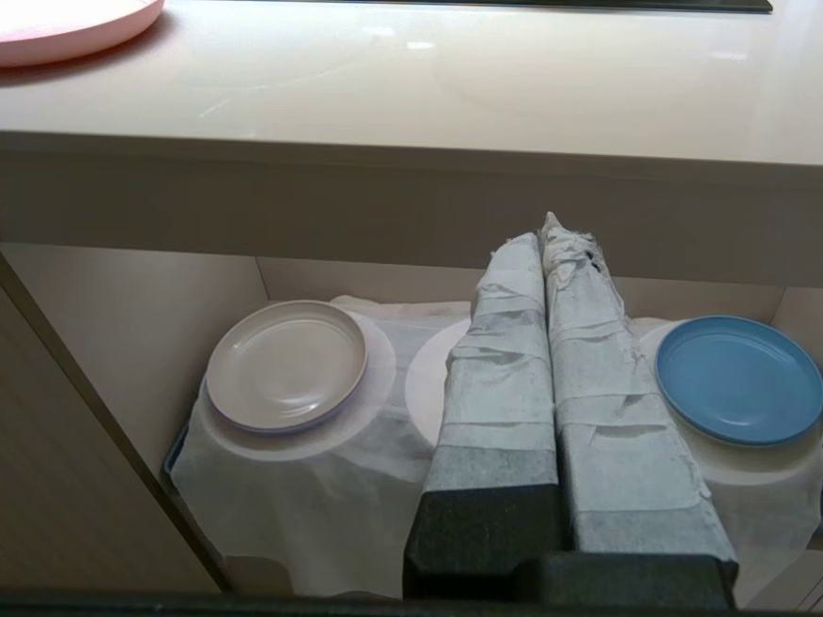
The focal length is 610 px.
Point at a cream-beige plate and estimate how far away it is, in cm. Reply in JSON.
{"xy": [285, 378], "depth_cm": 74.2}
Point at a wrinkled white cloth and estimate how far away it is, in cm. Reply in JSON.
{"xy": [312, 485], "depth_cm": 67.3}
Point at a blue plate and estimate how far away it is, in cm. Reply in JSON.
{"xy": [739, 378], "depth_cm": 74.2}
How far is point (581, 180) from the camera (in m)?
0.362
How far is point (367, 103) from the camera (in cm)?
40.1
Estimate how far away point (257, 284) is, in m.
0.894
